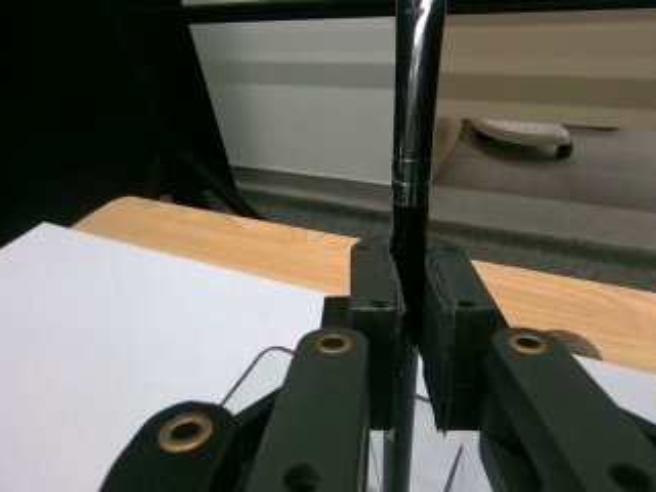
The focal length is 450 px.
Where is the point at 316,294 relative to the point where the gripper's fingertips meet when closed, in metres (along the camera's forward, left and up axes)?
(0.246, 0.026, -0.032)

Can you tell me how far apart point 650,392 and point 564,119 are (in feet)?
3.70

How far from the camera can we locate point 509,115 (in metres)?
1.24

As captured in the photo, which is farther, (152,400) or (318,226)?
(318,226)

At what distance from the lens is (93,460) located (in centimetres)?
27.7

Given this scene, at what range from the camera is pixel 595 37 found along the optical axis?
1029mm

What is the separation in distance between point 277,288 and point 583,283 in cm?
24.9

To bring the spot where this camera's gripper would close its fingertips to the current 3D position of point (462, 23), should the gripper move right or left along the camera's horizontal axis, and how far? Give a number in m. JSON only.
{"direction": "right", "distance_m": 0.338}

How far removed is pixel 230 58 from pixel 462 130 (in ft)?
3.27

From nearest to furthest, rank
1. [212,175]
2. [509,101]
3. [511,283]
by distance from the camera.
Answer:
[511,283]
[509,101]
[212,175]

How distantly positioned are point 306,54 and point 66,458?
1.30 meters

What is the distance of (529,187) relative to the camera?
1.53 m

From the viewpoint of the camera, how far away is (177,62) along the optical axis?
4.522 ft

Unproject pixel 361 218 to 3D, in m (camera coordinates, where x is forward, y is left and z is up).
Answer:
(1.513, -0.119, 0.095)

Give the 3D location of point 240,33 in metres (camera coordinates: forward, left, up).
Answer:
(1.434, 0.273, 0.675)

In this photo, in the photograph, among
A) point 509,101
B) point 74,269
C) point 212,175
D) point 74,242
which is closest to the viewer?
point 74,269

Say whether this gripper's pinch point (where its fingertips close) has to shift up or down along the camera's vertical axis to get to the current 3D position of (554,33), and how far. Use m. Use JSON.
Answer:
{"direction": "up", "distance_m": 0.539}

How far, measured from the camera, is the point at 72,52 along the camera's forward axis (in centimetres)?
126.6

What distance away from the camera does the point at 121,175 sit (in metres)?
1.45

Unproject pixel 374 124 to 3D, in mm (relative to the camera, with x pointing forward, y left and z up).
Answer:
(1410, -150, 389)

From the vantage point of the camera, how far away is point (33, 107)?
3.989ft

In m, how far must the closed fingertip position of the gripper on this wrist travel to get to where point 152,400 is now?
0.25

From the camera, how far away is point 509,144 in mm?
1788

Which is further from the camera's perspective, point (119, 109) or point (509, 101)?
point (119, 109)

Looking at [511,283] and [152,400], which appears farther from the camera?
[511,283]

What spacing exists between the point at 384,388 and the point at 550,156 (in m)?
1.85

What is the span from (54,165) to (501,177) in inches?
56.32
